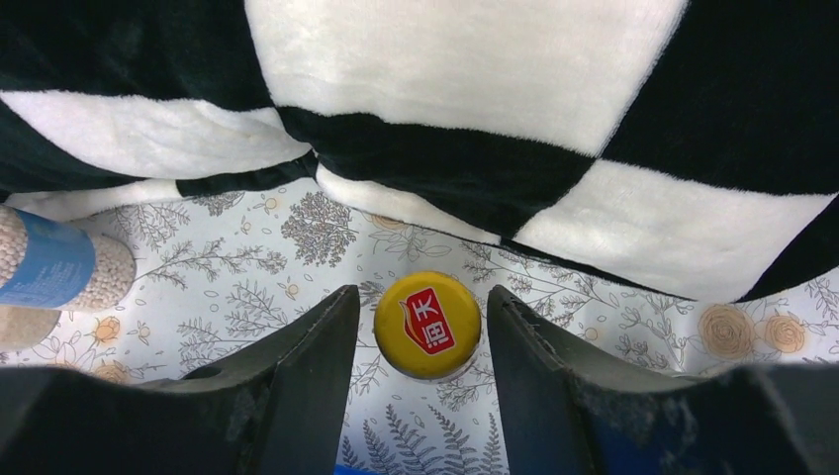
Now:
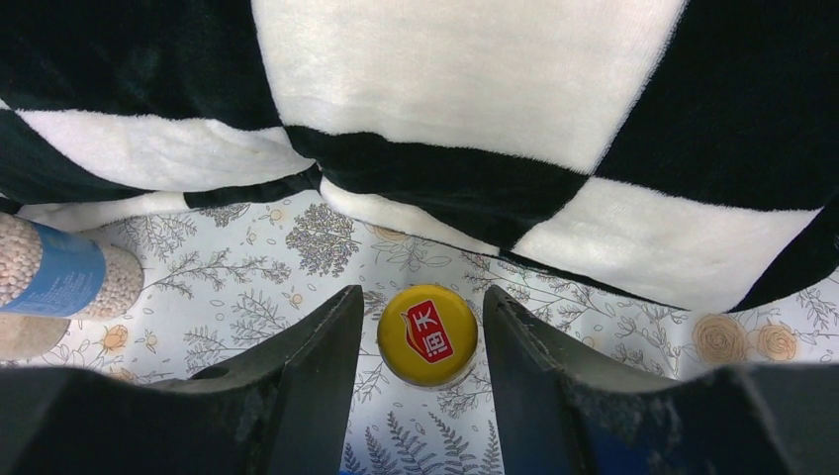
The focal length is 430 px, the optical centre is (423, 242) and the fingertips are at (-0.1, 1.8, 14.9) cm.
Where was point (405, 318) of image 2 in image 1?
[403, 306]
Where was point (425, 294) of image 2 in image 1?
[425, 281]
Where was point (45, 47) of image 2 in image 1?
[19, 20]
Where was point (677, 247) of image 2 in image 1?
[685, 234]
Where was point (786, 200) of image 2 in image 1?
[802, 183]
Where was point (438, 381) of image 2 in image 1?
[438, 373]
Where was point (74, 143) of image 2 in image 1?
[58, 127]
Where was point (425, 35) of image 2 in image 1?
[423, 5]
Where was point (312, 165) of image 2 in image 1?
[307, 152]
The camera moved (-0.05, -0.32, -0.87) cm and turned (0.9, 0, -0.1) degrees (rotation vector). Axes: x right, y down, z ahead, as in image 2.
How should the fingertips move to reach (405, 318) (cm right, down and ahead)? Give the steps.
Match in image 1: (403, 306)
Lens distortion: small
With the camera's turn undone = (403, 306) rotated by (-0.9, 0, 0.1) degrees = (403, 313)
Parallax in y = 313 − 318 = -5 px, too small to triangulate
Estimated depth ≈ 13.8 cm
Right of the camera = (x − centre x) × depth ÷ focal length = (405 − 423) × 13.8 ÷ 430 = -0.6 cm
Down from the camera = (y − centre y) × depth ÷ focal length = (318 − 242) × 13.8 ÷ 430 = 2.4 cm
Offset = (right, down, depth) − fingertips = (-0.6, 2.4, 13.8) − (-0.1, 1.8, 14.9) = (-0.5, 0.6, -1.1) cm
Between the fingers? yes
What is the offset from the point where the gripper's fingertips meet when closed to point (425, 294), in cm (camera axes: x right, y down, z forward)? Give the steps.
Match in image 1: (425, 281)
Lens distortion: small
With the camera's turn undone = (425, 281) rotated by (-0.9, 0, 0.1) degrees = (425, 288)
Parallax in y = 288 − 294 = -6 px, too small to triangulate
Estimated depth ≈ 14.1 cm
Right of the camera = (x − centre x) × depth ÷ focal length = (425 − 423) × 14.1 ÷ 430 = 0.1 cm
Down from the camera = (y − centre y) × depth ÷ focal length = (294 − 242) × 14.1 ÷ 430 = 1.7 cm
Offset = (right, down, depth) − fingertips = (0.1, 1.7, 14.1) − (-0.1, 1.8, 14.9) = (0.2, -0.1, -0.8) cm
Between the fingers? yes
